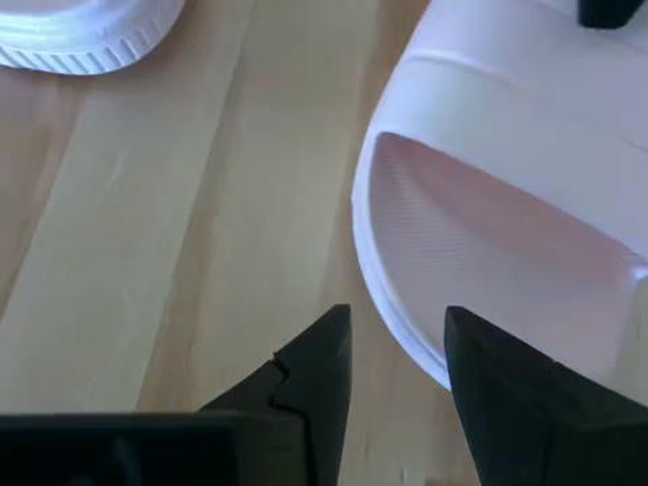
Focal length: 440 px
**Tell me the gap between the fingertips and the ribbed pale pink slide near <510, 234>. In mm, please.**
58 mm

